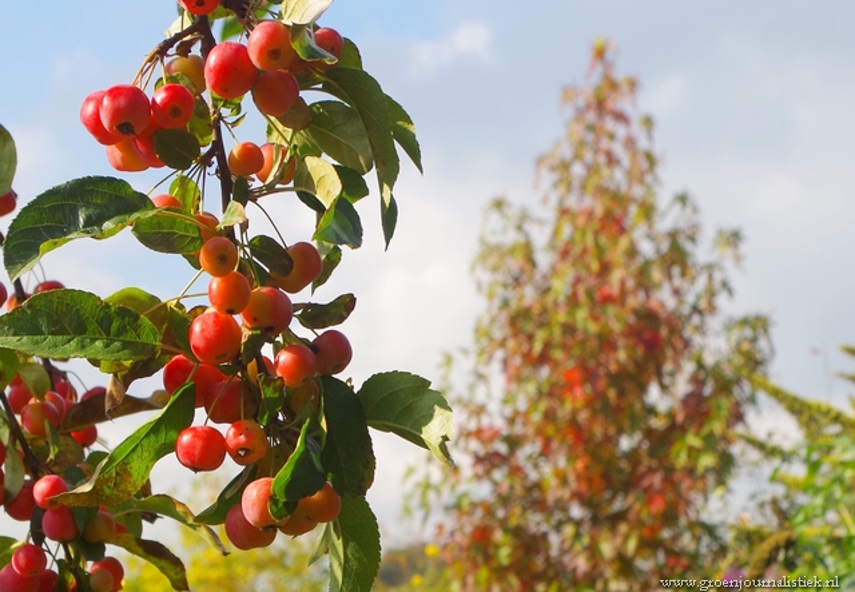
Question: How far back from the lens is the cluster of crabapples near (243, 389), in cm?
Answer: 64 cm, roughly.

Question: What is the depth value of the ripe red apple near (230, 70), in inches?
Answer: Around 26 in.

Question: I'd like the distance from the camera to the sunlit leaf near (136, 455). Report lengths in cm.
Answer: Depth: 64 cm.

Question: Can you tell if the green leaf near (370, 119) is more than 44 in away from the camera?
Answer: nope

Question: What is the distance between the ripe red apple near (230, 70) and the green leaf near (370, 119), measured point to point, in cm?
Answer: I'd say 7 cm.

